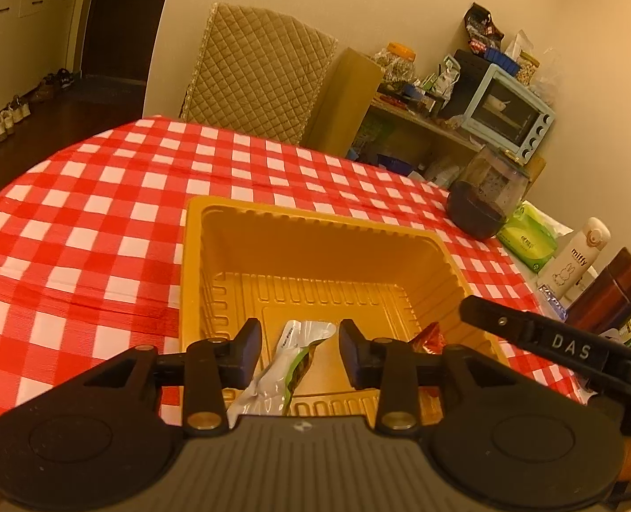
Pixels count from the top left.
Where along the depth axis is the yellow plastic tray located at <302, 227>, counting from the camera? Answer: 301 millimetres
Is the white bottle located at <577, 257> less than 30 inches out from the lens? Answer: yes
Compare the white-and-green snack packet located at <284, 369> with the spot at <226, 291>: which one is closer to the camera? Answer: the white-and-green snack packet located at <284, 369>
